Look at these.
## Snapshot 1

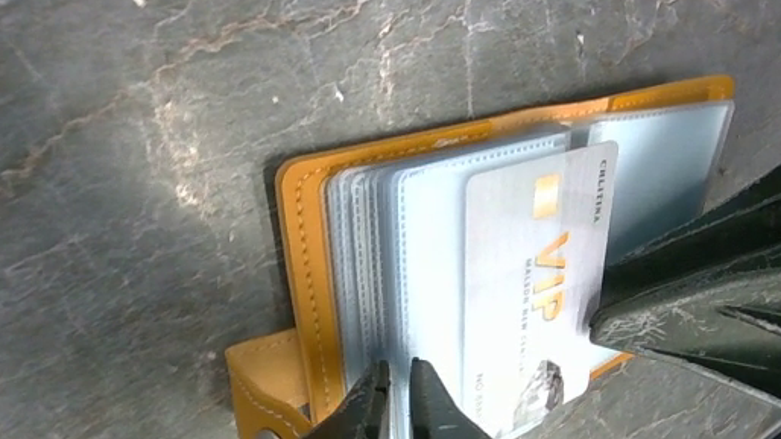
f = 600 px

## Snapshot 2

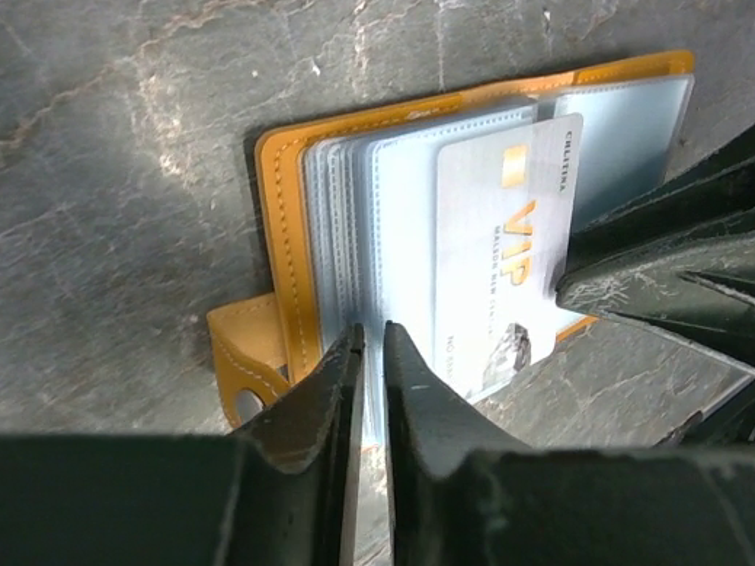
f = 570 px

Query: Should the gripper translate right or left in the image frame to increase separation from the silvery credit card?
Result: Left
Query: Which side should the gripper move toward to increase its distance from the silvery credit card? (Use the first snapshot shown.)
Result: Left
